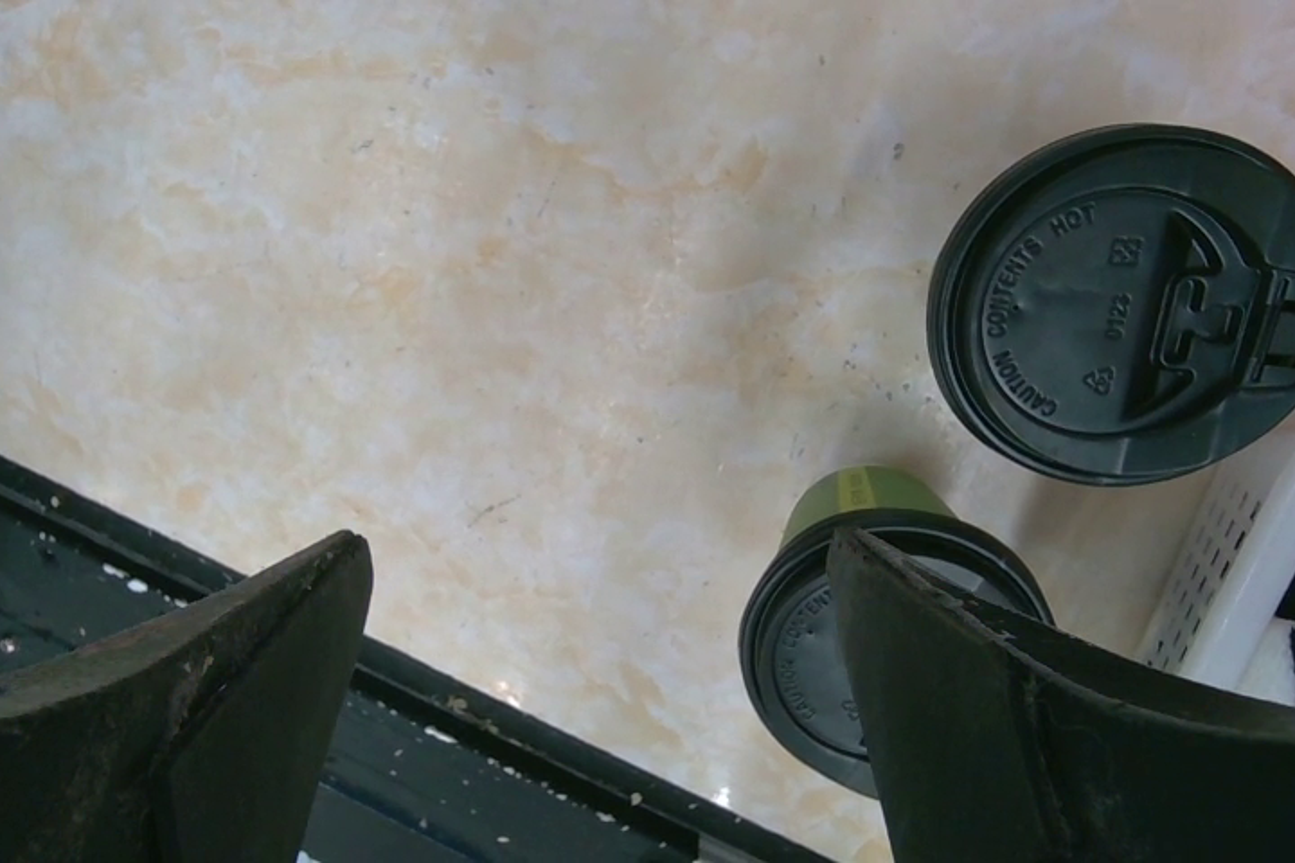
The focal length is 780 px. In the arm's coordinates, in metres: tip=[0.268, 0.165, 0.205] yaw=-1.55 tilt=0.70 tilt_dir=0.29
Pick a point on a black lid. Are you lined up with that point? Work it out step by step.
Black lid: pixel (1141, 283)
Where the gripper would land if it went straight down: (703, 400)
Error right in the picture ≈ 0.116 m
Error up in the picture ≈ 0.051 m
Picture right, in the arm's axes = (cos(yaw), sin(yaw)) = (cos(-1.55), sin(-1.55)) = (0.021, -1.000)
Picture up, in the arm's axes = (-sin(yaw), cos(yaw)) = (1.000, 0.021)
Move = error right × picture right + error up × picture up = 0.116 × (0.021, -1.000) + 0.051 × (1.000, 0.021) = (0.053, -0.115) m
Goal = tip + move = (0.268, 0.165) + (0.053, -0.115) = (0.321, 0.050) m
Length of the move = √(0.053² + (-0.115)²) = 0.127 m
Lined up (within 0.02 m)? 0.127 ≥ 0.02, so no
